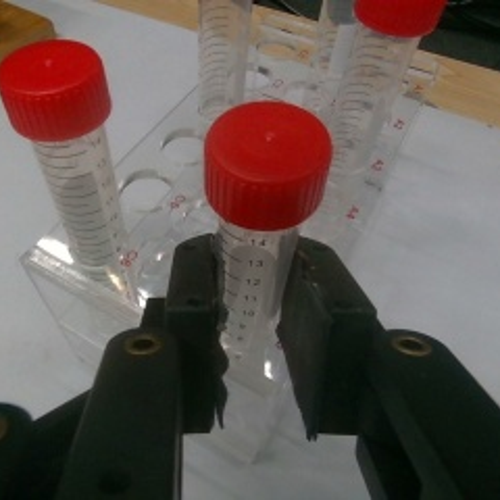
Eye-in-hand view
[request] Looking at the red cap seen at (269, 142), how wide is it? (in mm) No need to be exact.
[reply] To fit around the red cap seen at (269, 142), the fingers should spread 16 millimetres.
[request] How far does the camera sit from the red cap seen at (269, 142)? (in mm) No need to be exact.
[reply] The red cap seen at (269, 142) lies at roughly 59 millimetres from the camera.
